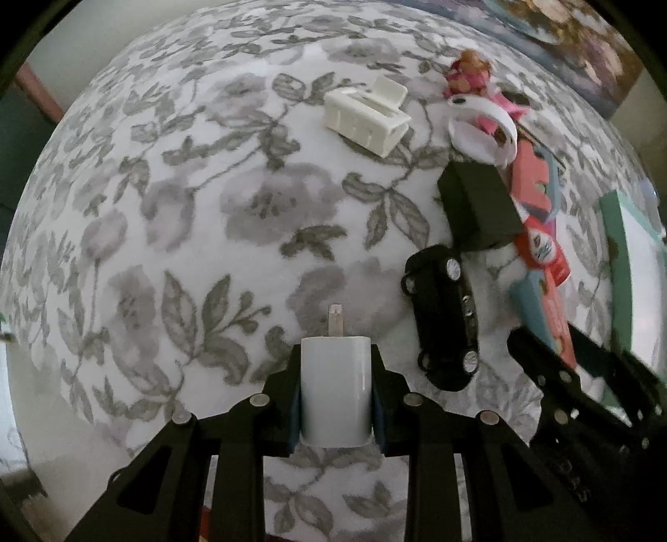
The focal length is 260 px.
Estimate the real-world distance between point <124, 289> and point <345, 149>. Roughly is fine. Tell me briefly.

I get 19 centimeters.

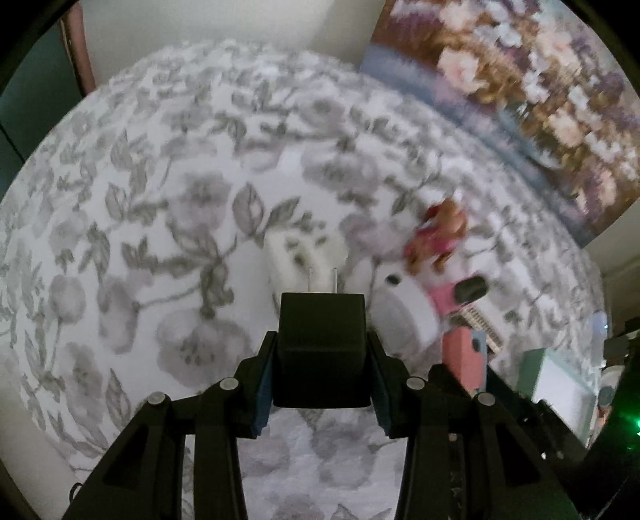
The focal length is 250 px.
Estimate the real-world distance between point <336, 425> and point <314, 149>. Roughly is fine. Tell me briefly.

I get 25 centimeters.

